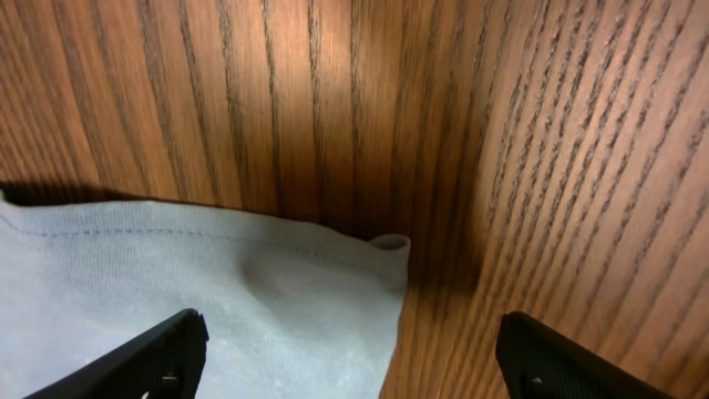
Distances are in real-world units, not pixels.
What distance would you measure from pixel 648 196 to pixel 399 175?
63mm

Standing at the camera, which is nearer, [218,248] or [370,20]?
[370,20]

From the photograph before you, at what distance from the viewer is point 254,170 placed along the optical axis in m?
0.100

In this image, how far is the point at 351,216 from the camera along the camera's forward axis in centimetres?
10.3

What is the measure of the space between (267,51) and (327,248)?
0.187 ft

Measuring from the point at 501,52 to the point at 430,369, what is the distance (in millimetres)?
107

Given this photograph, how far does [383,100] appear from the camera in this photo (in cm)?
8.7

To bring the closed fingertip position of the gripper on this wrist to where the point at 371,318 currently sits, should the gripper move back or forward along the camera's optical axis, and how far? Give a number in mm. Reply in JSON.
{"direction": "forward", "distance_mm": 24}

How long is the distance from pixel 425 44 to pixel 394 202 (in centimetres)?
4.1

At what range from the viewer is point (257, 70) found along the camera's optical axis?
87mm

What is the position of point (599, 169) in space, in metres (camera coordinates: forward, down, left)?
(0.090, -0.007, -0.063)

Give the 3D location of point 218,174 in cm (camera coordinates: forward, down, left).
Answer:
(10.2, -0.7, 3.8)

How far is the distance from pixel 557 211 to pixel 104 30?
12.3cm

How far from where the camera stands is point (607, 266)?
10.1 centimetres

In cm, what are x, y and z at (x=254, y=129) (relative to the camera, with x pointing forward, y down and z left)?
(9.4, -1.8, 2.5)

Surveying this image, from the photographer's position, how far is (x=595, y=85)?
0.265 feet

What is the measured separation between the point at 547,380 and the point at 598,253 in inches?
1.78

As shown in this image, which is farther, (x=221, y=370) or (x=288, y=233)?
(x=221, y=370)

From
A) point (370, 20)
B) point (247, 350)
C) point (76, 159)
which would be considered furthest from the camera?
point (247, 350)

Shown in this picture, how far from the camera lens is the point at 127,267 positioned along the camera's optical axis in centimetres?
12.2

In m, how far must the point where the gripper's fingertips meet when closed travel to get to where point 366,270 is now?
0.021

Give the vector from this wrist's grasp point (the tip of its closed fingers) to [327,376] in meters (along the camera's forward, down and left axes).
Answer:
(0.042, 0.033, 0.009)

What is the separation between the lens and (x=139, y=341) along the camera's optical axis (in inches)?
2.85

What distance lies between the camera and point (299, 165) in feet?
0.319

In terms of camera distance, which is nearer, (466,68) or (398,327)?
(466,68)

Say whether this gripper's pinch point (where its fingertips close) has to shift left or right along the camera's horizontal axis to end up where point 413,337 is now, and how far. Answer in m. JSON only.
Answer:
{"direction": "right", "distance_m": 0.022}

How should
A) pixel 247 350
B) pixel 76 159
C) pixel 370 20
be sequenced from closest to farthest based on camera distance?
pixel 370 20, pixel 76 159, pixel 247 350
